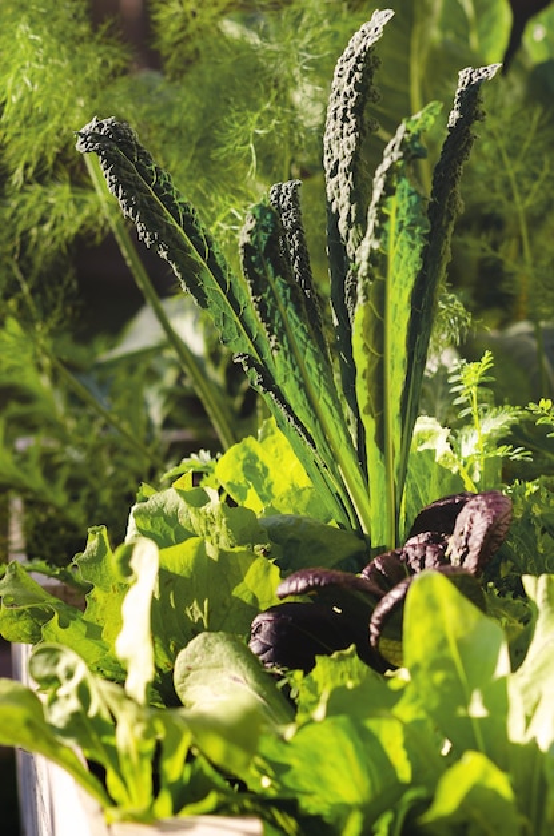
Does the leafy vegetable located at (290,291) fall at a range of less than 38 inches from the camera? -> Yes
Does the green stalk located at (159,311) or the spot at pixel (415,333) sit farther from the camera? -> green stalk located at (159,311)
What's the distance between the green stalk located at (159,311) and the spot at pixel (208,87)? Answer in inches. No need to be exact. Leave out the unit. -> 7
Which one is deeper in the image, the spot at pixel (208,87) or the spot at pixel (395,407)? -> spot at pixel (208,87)
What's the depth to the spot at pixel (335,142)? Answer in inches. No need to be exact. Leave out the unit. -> 30
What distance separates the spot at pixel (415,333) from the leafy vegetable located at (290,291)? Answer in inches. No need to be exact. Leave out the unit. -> 3
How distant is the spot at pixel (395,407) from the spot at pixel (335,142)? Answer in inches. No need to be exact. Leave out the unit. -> 6
